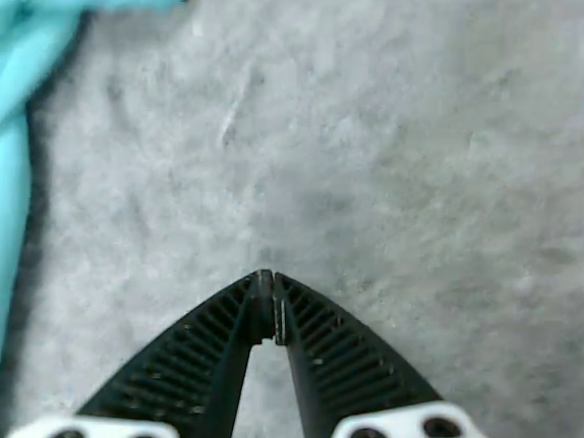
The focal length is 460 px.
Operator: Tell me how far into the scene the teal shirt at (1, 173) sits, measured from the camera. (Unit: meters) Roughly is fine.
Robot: 0.13m
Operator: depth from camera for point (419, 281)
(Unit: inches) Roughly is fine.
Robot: 6in
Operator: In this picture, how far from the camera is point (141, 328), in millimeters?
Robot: 140mm
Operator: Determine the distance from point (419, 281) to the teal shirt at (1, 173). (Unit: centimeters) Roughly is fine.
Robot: 13cm
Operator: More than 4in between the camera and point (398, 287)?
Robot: yes
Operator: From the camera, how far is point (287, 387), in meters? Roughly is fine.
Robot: 0.14m
